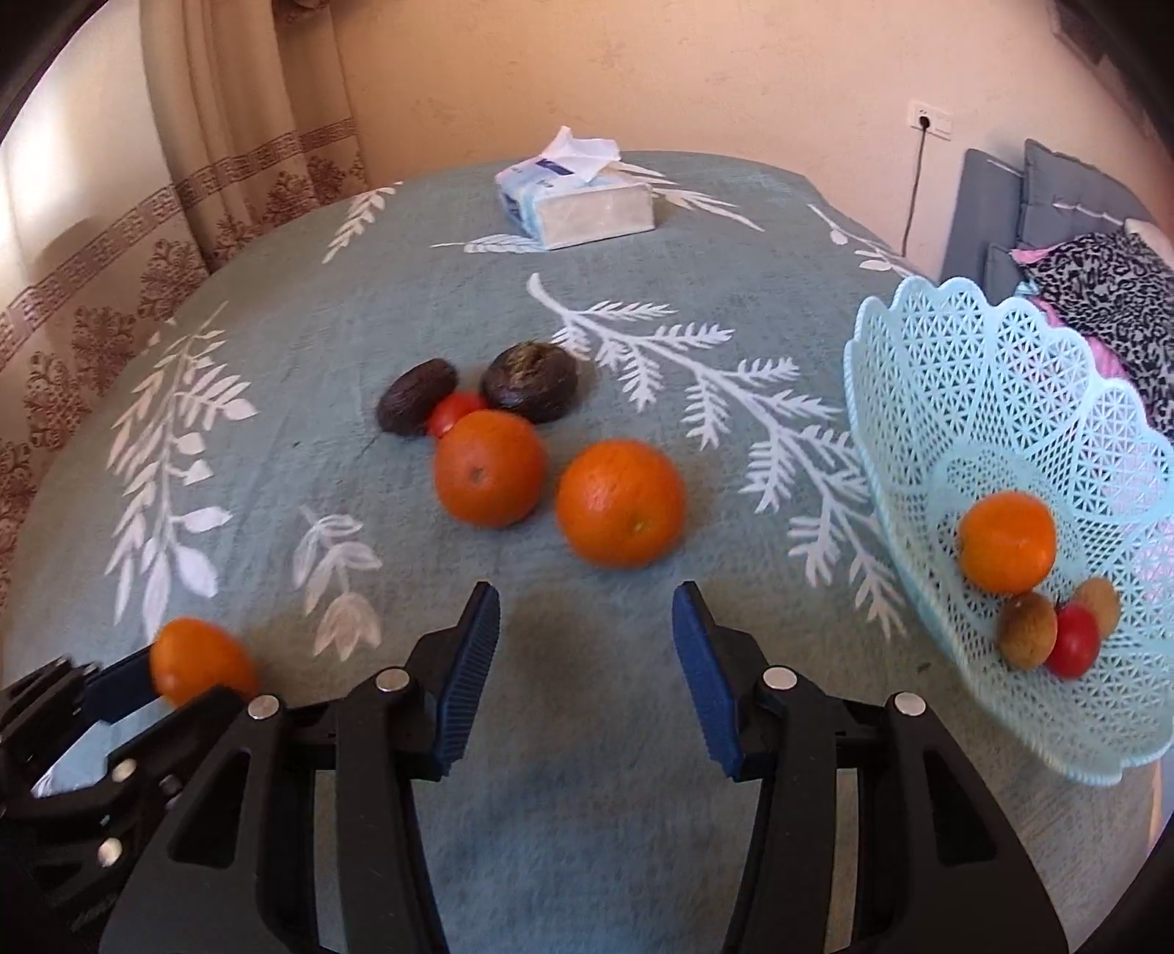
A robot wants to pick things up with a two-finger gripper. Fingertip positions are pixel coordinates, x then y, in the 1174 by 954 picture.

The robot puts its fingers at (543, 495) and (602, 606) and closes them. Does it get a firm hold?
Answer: No

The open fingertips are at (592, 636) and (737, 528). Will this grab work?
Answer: No

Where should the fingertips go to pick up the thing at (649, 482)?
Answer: [[503, 586], [719, 472]]

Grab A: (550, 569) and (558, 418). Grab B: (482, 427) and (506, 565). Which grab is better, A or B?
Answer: B

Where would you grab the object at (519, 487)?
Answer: [[447, 574], [534, 416]]

